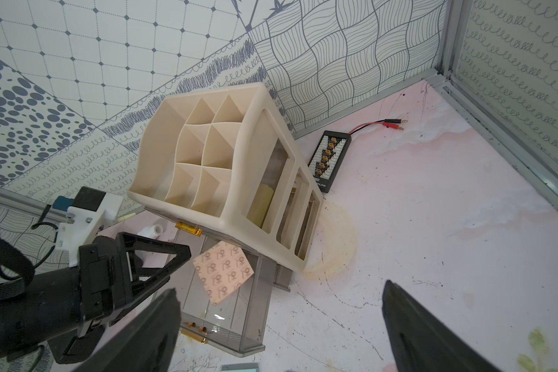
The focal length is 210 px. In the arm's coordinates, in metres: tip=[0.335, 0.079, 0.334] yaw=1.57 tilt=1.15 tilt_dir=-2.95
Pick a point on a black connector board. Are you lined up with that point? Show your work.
Black connector board: pixel (334, 143)
Where the gripper would land, going straight down: (363, 335)
Offset right in the picture ≈ 0.015 m, after correcting for the viewing angle (in raw pixels, the point is left of the landing spot)
Offset up in the picture ≈ 0.348 m
Picture right, in the arm's axes = (cos(yaw), sin(yaw)) = (cos(1.57), sin(1.57)) = (0.001, 1.000)
Picture up, in the arm's axes = (-sin(yaw), cos(yaw)) = (-1.000, 0.001)
Move = offset right · picture right + offset up · picture up = 0.015 · (0.001, 1.000) + 0.348 · (-1.000, 0.001) = (-0.348, 0.015) m
New position = tip + move = (0.335, 0.079) + (-0.348, 0.015) = (-0.013, 0.094) m
Length of the move = √((-0.348)² + 0.015²) = 0.348 m
Lined up (within 0.02 m)? 0.348 ≥ 0.02, so no
